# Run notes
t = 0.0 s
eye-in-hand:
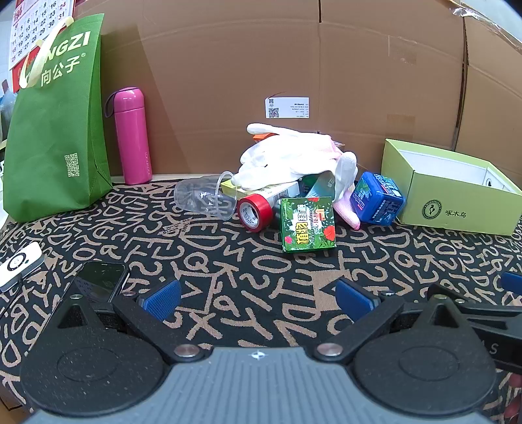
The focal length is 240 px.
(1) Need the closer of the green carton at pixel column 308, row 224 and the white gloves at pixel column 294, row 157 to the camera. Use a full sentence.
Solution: Comparing the green carton at pixel column 308, row 224 with the white gloves at pixel column 294, row 157, the nearer to the camera is the green carton.
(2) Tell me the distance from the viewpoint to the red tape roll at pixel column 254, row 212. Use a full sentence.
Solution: The camera sees the red tape roll at pixel column 254, row 212 at a depth of 28.9 centimetres.
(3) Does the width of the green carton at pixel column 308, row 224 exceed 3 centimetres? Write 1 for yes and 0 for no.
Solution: 1
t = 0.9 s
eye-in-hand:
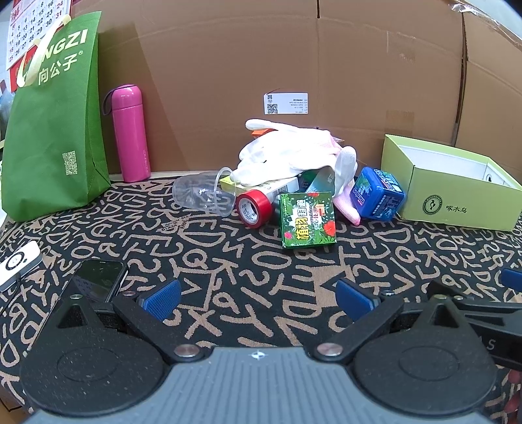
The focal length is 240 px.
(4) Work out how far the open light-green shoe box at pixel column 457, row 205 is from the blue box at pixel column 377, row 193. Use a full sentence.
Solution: distance from the open light-green shoe box at pixel column 457, row 205 to the blue box at pixel column 377, row 193 is roughly 14.6 centimetres
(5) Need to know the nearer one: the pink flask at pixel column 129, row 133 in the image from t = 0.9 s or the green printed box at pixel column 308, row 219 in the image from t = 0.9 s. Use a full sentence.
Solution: Measured from the camera, the closer of the pink flask at pixel column 129, row 133 in the image from t = 0.9 s and the green printed box at pixel column 308, row 219 in the image from t = 0.9 s is the green printed box.
